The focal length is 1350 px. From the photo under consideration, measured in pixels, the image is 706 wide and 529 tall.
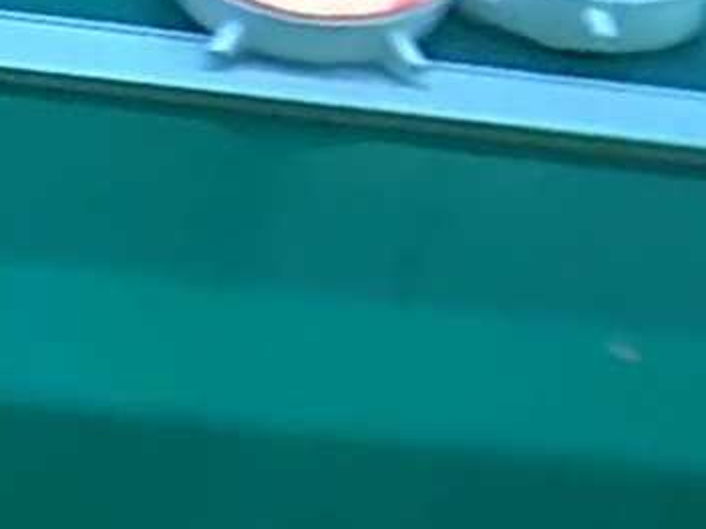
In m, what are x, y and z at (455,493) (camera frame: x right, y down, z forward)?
(0.063, 0.144, 0.862)

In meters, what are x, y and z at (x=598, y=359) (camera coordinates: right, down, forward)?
(0.146, 0.057, 0.842)

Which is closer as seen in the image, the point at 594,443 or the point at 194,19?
the point at 194,19

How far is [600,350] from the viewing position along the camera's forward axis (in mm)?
838

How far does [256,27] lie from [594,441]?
35.7 centimetres

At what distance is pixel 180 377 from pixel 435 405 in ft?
0.526

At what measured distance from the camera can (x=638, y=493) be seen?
2.777 feet

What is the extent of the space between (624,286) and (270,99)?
0.276m

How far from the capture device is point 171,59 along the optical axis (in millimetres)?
650

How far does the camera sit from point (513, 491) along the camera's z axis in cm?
86.0

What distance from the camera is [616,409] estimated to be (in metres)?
0.844

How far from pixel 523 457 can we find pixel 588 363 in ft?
0.234

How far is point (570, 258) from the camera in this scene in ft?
2.702

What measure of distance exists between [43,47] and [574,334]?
368mm

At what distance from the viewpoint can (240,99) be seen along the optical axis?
66.4 centimetres

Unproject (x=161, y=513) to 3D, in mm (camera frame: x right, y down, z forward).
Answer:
(-119, 157, 837)

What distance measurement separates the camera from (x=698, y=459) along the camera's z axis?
837mm

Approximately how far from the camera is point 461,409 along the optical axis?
0.855 meters

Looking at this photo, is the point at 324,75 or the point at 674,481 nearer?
the point at 324,75

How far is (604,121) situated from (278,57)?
0.236 meters

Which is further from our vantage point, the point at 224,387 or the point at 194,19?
the point at 224,387
